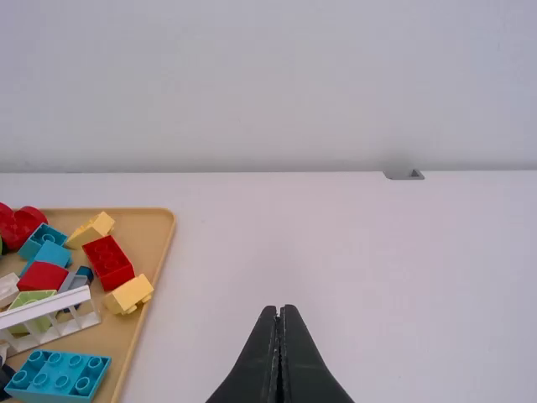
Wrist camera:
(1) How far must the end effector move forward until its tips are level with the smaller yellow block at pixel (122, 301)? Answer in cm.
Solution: 14.9 cm.
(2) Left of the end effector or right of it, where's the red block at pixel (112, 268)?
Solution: Left.
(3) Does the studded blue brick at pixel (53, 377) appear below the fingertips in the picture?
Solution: Yep.
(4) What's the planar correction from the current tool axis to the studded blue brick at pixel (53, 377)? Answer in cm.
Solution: Left by 16.5 cm; down by 14.8 cm.
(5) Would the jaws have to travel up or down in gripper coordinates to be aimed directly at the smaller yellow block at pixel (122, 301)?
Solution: Down.
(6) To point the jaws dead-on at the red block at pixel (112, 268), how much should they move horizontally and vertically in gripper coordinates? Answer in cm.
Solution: Left by 16.6 cm; down by 13.1 cm.
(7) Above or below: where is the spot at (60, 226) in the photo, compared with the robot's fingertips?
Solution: Above.
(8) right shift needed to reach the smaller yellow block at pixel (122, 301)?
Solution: Nope.
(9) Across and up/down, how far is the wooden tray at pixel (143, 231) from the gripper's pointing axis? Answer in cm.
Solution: Left by 17.1 cm; down by 14.2 cm.
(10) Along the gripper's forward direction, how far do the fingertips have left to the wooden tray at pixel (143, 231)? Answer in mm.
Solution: 291 mm.
